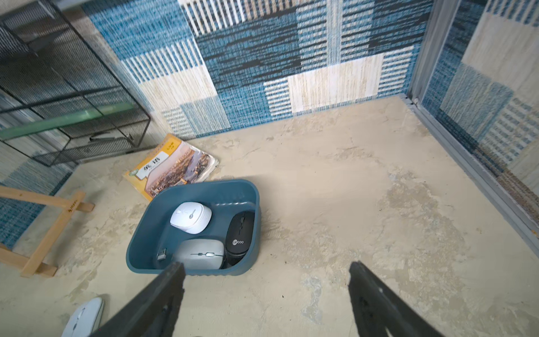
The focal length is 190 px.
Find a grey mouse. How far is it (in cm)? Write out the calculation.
Position in the image: (201, 253)
Edges: (173, 254), (224, 254)
Apparent span = 224 - 173 = 51 px
Physical span ≈ 10.1 cm
Depth = focal length × physical span / apparent span = 190 × 10.1 / 51 = 37.6 cm
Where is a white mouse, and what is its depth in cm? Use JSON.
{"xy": [191, 215], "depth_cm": 40.3}
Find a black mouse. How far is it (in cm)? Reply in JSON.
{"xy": [242, 223], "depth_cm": 37.0}
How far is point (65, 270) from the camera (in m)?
0.432
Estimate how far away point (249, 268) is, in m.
0.329
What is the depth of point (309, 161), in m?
0.463
